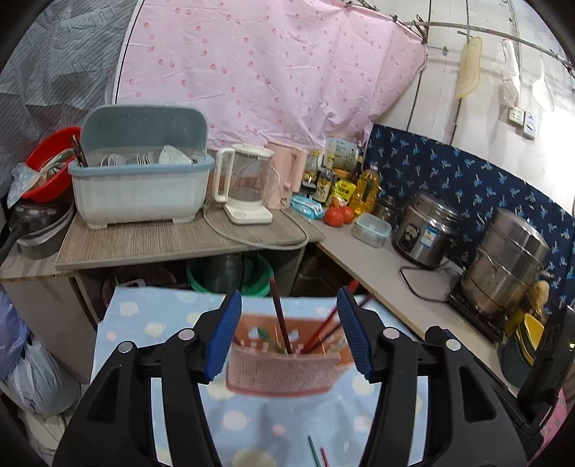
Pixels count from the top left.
### Where along the depth axis is the spot at pixel (199, 300), counting from the camera? No need to be exact. Use a full sentence.
The distance between the lens and the spot at pixel (199, 300) is 17 in.

### What's the camera-distance offset of the spot at pixel (257, 199) beyond the spot at pixel (261, 381)? No need to be exact. Use a full sentence.
Compared with the spot at pixel (261, 381), the spot at pixel (257, 199) is farther from the lens by 17 in.

### Can you tell how far the spot at pixel (217, 383) is from the camera? No need to be exact. Use a full sentence.
Seen from the camera, the spot at pixel (217, 383) lies at a depth of 11 in.

### Kindly provide the distance between the spot at pixel (209, 204) and the spot at pixel (292, 142). No need to be exact. Use a full sentence.
Measured point to point, the spot at pixel (209, 204) and the spot at pixel (292, 142) are 19 in apart.

### What depth does the camera see the spot at pixel (118, 114) at? No need to be exact. Use a full sentence.
The spot at pixel (118, 114) lies at roughly 16 in from the camera.

### Which is farther out, the spot at pixel (209, 204) or the spot at pixel (292, 142)? Use a full sentence.
Comparing the spot at pixel (209, 204) with the spot at pixel (292, 142), the object at greater depth is the spot at pixel (292, 142).

### Tell me how far it is between the spot at pixel (118, 114) and the spot at pixel (199, 300). No need to be exact. Use a full sentence.
The distance of the spot at pixel (118, 114) from the spot at pixel (199, 300) is about 22 in.

